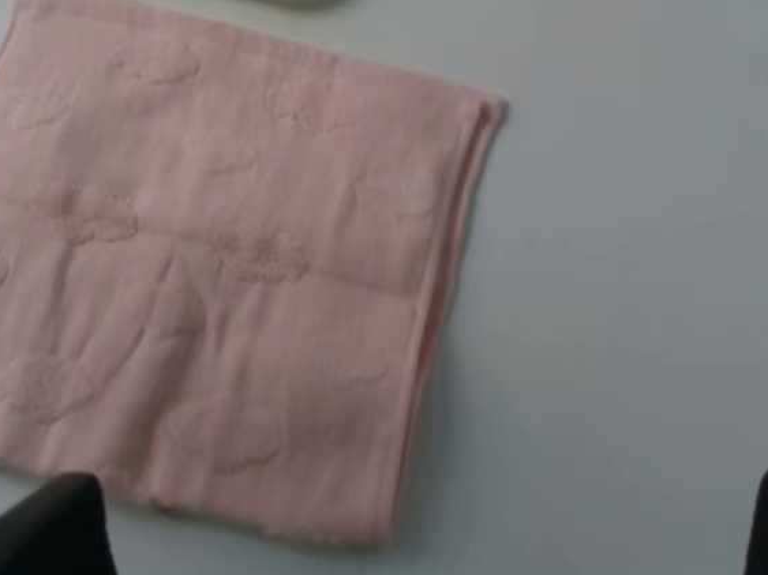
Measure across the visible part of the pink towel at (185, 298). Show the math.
Physical size ≈ 23.3 cm
Edges: (133, 499), (255, 34)
Size in pixels = √((255 − 133)² + (499 − 34)²) = 481 px
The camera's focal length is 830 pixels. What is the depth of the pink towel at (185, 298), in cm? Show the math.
Depth = focal length × physical size ÷ size in pixels = 830 × 23.3 ÷ 481 = 40.2 cm
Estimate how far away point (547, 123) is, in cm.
42.1
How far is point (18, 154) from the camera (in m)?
0.399
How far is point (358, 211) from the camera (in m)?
0.399
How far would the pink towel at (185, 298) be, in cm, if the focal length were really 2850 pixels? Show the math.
Depth = focal length × physical size ÷ size in pixels = 2850 × 23.3 ÷ 481 = 138.1 cm
